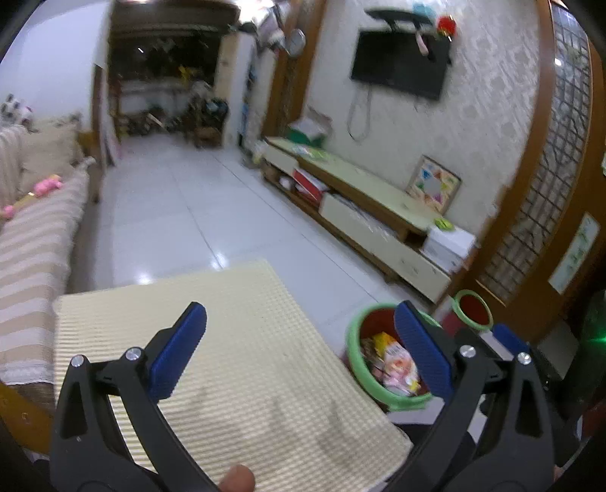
[request] Which is further off, pixel (155, 136) or pixel (417, 108)?
[reply] Pixel (155, 136)
[request] Which is further off, pixel (191, 70) or pixel (228, 368)?
[reply] Pixel (191, 70)
[request] Which is further off, pixel (137, 211) or pixel (218, 103)?
[reply] Pixel (218, 103)
